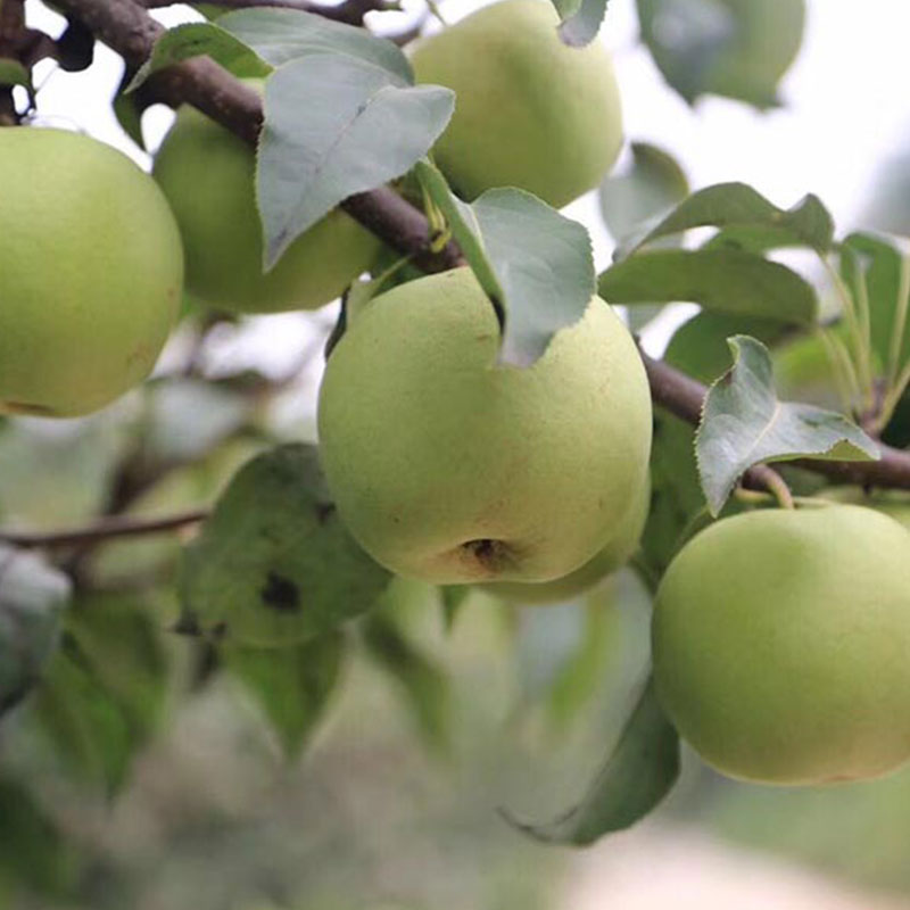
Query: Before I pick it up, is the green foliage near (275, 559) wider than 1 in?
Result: Yes
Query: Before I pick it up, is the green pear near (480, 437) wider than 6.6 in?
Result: No
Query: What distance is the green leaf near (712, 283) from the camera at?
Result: About 67.5 cm
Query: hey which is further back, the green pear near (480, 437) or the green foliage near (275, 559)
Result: The green foliage
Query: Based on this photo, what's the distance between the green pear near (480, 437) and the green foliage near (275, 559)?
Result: About 16.9 cm
